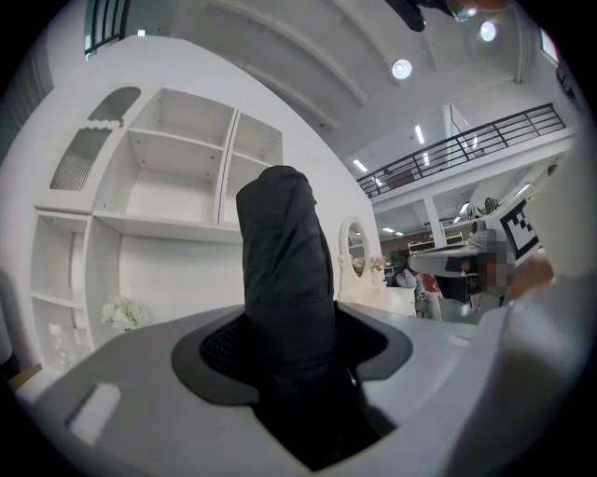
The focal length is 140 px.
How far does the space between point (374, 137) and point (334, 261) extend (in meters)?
6.116

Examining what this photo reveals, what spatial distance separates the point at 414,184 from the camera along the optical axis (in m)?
2.896

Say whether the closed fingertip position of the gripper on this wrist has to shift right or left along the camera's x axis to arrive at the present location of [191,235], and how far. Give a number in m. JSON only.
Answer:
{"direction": "left", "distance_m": 0.397}

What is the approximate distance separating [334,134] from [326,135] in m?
0.335

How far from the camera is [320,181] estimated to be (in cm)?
127.2

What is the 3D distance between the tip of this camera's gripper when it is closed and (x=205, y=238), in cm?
55.5

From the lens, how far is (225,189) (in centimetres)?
45.1

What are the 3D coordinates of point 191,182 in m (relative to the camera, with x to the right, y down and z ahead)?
(-0.503, -0.263, 0.573)

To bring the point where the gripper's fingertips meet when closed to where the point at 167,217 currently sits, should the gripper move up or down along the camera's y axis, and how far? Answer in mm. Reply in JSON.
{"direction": "up", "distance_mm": 133}

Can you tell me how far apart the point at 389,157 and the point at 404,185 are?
2.943 meters

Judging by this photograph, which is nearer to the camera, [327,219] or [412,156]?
[327,219]

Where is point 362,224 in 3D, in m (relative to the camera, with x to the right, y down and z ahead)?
(0.767, -0.123, 1.501)

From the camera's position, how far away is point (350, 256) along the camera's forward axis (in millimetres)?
1171

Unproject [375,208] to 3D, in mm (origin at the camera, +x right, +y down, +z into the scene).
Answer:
(2465, -845, 3911)

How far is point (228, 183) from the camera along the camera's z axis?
2.215 feet

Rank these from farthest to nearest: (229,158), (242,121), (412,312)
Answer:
(412,312) → (242,121) → (229,158)

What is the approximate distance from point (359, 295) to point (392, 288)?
75.2 centimetres

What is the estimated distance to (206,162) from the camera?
1.663 ft

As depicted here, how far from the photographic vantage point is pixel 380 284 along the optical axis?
133.8 centimetres

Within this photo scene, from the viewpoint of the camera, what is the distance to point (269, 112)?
1.040 metres

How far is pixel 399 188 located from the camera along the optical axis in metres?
3.233

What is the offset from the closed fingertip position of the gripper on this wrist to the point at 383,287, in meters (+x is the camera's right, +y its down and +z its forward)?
(0.984, 0.524, 1.251)

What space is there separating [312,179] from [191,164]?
94.2 cm

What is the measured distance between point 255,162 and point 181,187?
374 millimetres

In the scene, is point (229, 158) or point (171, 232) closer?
point (171, 232)

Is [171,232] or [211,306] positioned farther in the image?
[211,306]

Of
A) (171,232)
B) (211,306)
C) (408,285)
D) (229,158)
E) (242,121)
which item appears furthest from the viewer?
(408,285)
